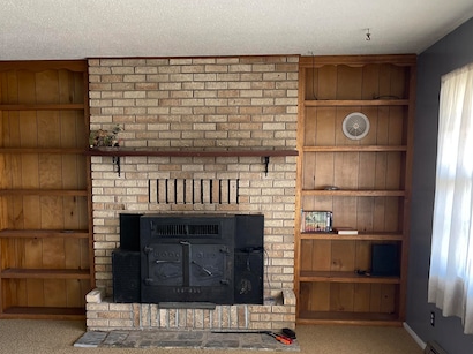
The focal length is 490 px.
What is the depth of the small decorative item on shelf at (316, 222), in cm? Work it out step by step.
Endpoints: (301, 221), (332, 221)
Real size ≈ 29.8 cm
Size in pixels = 332 - 301 = 31 px
Depth = focal length · real size / size in pixels = 490 · 29.8 / 31 = 471.0 cm
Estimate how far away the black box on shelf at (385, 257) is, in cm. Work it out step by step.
Endpoints: (385, 242), (385, 276)
Real size ≈ 32.0 cm
Size in pixels = 276 - 242 = 34 px
Depth = focal length · real size / size in pixels = 490 · 32.0 / 34 = 461.2 cm
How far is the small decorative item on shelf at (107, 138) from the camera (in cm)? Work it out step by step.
Endpoints: (89, 136), (119, 136)
Real size ≈ 28.0 cm
Size in pixels = 119 - 89 = 30 px
Depth = focal length · real size / size in pixels = 490 · 28.0 / 30 = 457.3 cm
